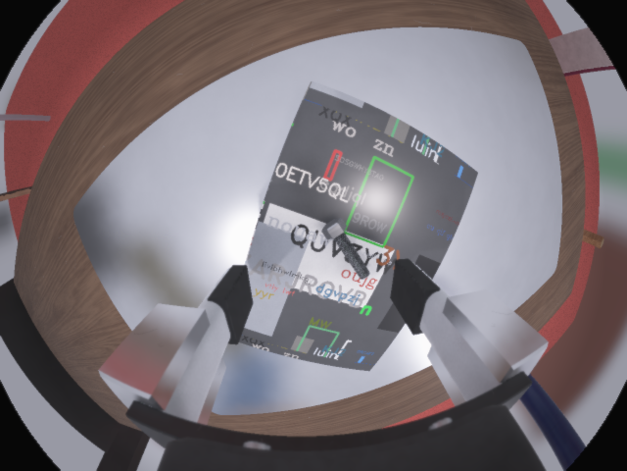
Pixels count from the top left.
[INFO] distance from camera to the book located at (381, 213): 130mm.
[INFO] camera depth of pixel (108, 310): 170mm.
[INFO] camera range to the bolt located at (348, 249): 125mm.
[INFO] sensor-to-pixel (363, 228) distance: 132mm.
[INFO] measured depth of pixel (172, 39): 99mm.
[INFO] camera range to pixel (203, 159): 133mm.
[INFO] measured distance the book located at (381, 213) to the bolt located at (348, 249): 32mm.
